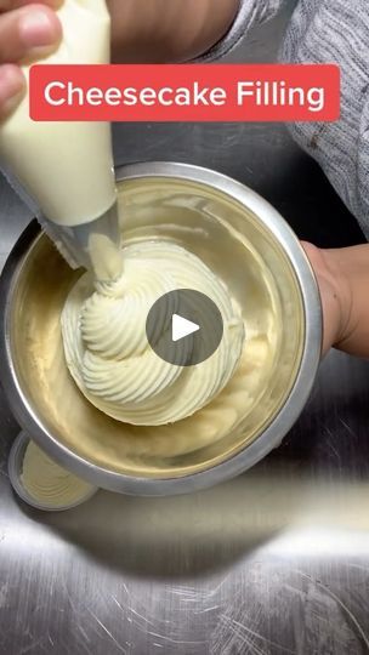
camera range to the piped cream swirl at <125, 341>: 61.5 cm
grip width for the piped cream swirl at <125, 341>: 11.0 cm
